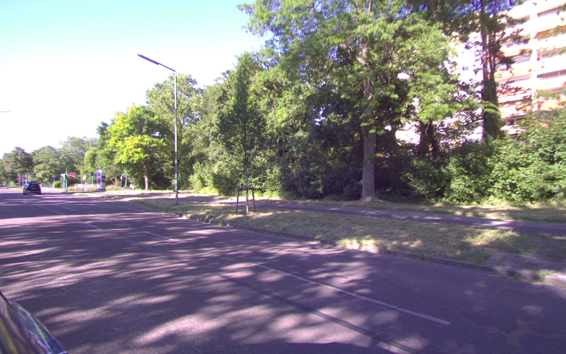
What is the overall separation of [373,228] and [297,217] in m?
3.56

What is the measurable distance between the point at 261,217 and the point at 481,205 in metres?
12.6

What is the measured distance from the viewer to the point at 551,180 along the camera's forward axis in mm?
16310

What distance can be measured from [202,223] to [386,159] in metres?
14.8

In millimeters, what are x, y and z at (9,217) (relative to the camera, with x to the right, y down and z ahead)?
(-12305, 1758, 13512)

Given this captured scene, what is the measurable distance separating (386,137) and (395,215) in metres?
5.99

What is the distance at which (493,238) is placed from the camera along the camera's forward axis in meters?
7.85

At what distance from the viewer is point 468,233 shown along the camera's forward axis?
8.45m

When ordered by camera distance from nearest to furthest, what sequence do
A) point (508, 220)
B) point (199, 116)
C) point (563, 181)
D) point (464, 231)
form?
1. point (464, 231)
2. point (508, 220)
3. point (563, 181)
4. point (199, 116)

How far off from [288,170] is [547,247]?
1650cm

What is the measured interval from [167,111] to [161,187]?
13567 millimetres

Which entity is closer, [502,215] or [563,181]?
[502,215]

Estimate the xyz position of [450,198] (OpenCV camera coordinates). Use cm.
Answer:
(966, 124, 1774)

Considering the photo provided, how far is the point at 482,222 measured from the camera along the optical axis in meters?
10.9

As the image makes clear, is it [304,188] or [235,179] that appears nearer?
[304,188]

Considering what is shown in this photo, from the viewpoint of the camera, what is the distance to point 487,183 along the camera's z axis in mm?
16765

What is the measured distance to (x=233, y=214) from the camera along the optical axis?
14.0m

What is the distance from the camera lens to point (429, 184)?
690 inches

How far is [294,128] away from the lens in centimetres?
2583

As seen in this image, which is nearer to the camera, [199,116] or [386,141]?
[386,141]

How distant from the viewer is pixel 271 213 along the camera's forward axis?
543 inches

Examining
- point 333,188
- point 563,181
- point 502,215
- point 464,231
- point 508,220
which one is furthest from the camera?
point 333,188

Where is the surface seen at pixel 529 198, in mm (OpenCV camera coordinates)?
(12777, 1092, 16000)
